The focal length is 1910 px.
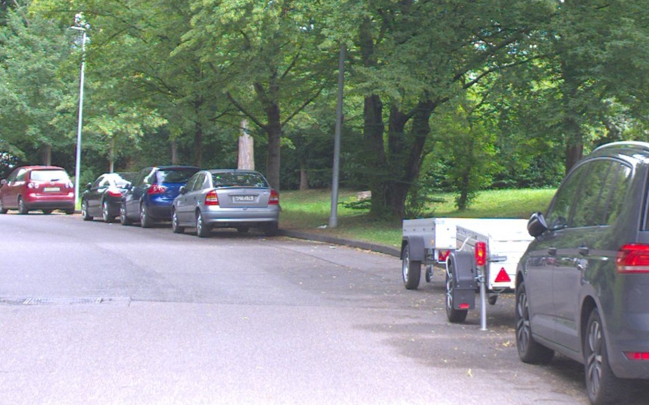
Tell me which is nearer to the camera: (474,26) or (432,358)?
(432,358)

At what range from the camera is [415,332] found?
17010mm

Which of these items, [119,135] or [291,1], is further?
[119,135]

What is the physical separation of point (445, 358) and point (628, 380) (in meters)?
3.67

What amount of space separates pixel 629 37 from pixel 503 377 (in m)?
24.3

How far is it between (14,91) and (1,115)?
104 cm

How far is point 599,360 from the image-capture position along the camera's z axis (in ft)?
39.1

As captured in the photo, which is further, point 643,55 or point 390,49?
point 390,49

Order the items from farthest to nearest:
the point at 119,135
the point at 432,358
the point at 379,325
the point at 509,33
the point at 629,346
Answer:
1. the point at 119,135
2. the point at 509,33
3. the point at 379,325
4. the point at 432,358
5. the point at 629,346

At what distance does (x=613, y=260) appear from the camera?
11273 millimetres

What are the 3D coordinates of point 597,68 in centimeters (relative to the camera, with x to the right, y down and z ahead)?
(517, -252, 3589)

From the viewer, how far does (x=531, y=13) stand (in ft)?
120

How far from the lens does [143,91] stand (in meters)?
56.1

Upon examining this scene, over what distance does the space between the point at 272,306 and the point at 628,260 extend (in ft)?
29.2

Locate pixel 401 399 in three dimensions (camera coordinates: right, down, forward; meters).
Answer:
(0.48, 1.24, 12.08)

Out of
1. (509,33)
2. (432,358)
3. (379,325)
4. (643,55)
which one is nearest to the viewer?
(432,358)

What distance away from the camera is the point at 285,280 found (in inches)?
952

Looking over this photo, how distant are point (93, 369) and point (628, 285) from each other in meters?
4.57

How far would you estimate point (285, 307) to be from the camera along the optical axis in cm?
1982

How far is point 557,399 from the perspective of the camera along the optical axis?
1215cm

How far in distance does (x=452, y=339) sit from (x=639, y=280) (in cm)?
550

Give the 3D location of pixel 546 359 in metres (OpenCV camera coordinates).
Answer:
(1.66, 1.17, 14.19)

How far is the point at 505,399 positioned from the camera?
1215 cm
